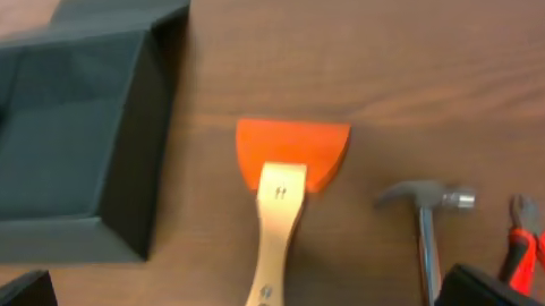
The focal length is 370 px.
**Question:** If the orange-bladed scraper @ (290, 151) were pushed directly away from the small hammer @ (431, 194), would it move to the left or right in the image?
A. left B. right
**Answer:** A.

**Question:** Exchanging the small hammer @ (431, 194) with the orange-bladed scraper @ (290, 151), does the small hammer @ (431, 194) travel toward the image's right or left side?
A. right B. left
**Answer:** B.

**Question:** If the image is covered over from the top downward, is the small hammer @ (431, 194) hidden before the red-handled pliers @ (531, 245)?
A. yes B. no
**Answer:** A.

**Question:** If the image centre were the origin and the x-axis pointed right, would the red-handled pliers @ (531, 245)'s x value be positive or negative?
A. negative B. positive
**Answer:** B.

